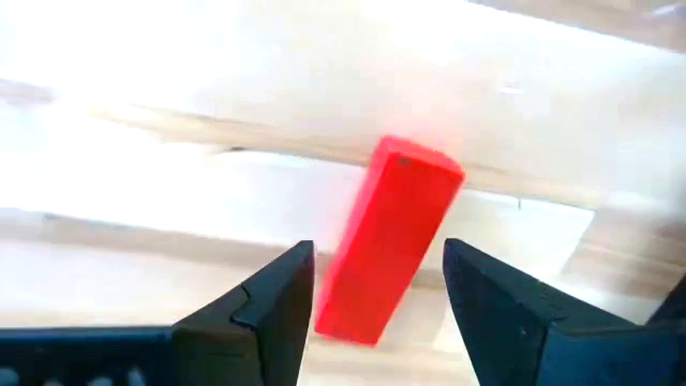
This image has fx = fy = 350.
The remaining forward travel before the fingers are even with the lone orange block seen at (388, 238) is 0.6 centimeters.
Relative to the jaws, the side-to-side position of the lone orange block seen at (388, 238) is 0.2 centimeters right.
